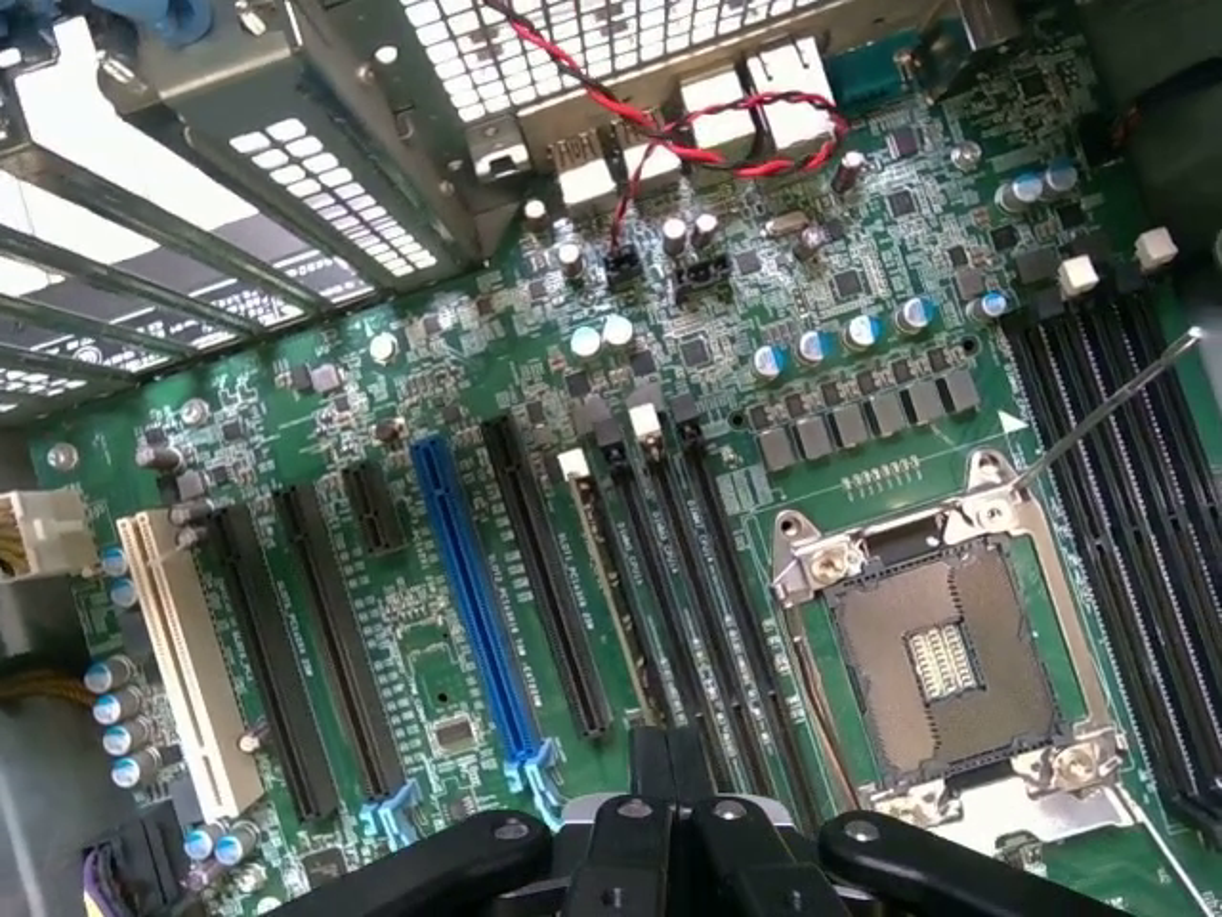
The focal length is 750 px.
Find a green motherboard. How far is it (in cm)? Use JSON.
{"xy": [833, 440], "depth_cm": 20.7}
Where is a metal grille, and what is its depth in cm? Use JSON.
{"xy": [489, 71], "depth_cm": 15.8}
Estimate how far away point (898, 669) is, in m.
0.204
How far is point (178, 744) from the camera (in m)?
0.214
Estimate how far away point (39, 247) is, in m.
0.133
